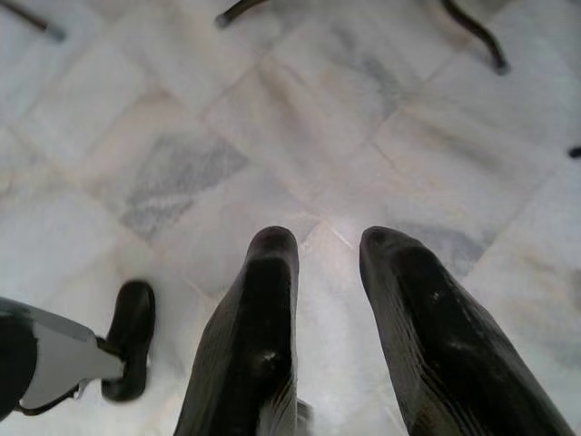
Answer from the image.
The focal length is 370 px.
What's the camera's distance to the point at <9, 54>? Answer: 750 millimeters
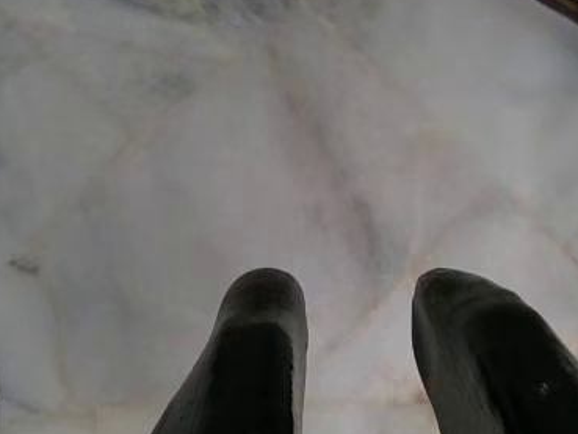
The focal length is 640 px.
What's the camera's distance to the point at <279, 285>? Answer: 90 millimeters
